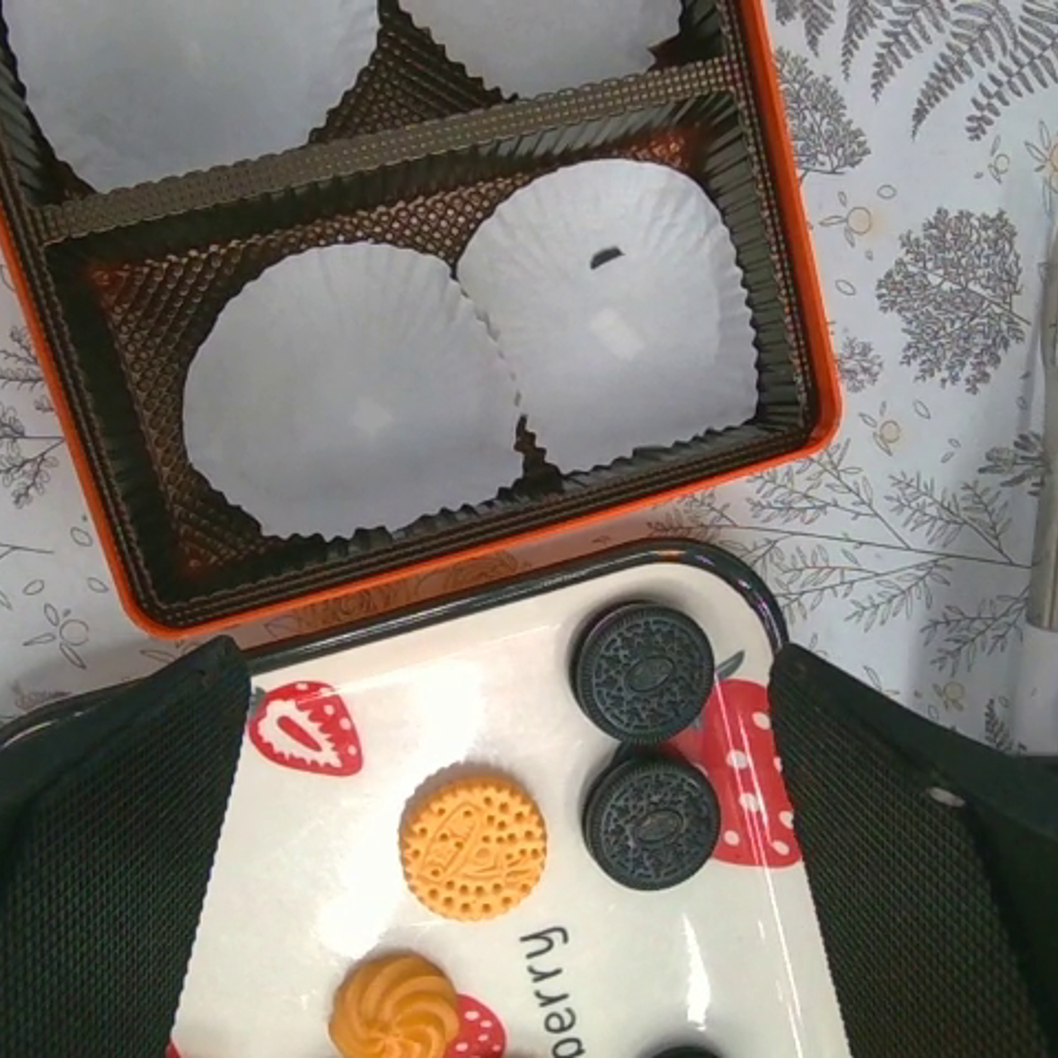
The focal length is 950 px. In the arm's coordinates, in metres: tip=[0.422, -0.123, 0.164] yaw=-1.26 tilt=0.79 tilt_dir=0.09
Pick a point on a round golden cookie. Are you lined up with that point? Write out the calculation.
Round golden cookie: pixel (477, 825)
Where the gripper would land if lowered vertically: (432, 567)
Error right in the image ~ 0.018 m
Error up in the image ~ -0.090 m
Image right, in the arm's axes = (cos(yaw), sin(yaw)) = (cos(-1.26), sin(-1.26)) = (0.306, -0.952)
Image up, in the arm's axes = (-sin(yaw), cos(yaw)) = (0.952, 0.306)
Move = error right * image right + error up * image up = 0.018 * (0.306, -0.952) + (-0.090) * (0.952, 0.306) = (-0.080, -0.045) m
Target = tip + move = (0.422, -0.123) + (-0.080, -0.045) = (0.342, -0.168) m
Length of the move = sqrt((-0.080)**2 + (-0.045)**2) = 0.092 m
Lined up (within 0.02 m)? 0.092 >= 0.02, so no
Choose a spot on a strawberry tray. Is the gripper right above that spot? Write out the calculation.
Strawberry tray: pixel (613, 970)
Where the gripper would land if lowered vertically: (432, 567)
Error right in the image ~ 0.068 m
Error up in the image ~ -0.153 m
Image right, in the arm's axes = (cos(yaw), sin(yaw)) = (cos(-1.26), sin(-1.26)) = (0.306, -0.952)
Image up, in the arm's axes = (-sin(yaw), cos(yaw)) = (0.952, 0.306)
Move = error right * image right + error up * image up = 0.068 * (0.306, -0.952) + (-0.153) * (0.952, 0.306) = (-0.125, -0.112) m
Target = tip + move = (0.422, -0.123) + (-0.125, -0.112) = (0.297, -0.235) m
Length of the move = sqrt((-0.125)**2 + (-0.112)**2) = 0.168 m
Lined up (within 0.02 m)? 0.168 >= 0.02, so no
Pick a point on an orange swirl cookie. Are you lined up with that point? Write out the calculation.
Orange swirl cookie: pixel (393, 1003)
Where the gripper would land if lowered vertically: (432, 567)
Error right in the image ~ -0.010 m
Error up in the image ~ -0.149 m
Image right, in the arm's axes = (cos(yaw), sin(yaw)) = (cos(-1.26), sin(-1.26)) = (0.306, -0.952)
Image up, in the arm's axes = (-sin(yaw), cos(yaw)) = (0.952, 0.306)
Move = error right * image right + error up * image up = -0.010 * (0.306, -0.952) + (-0.149) * (0.952, 0.306) = (-0.145, -0.036) m
Target = tip + move = (0.422, -0.123) + (-0.145, -0.036) = (0.277, -0.159) m
Length of the move = sqrt((-0.145)**2 + (-0.036)**2) = 0.149 m
Lined up (within 0.02 m)? 0.149 >= 0.02, so no
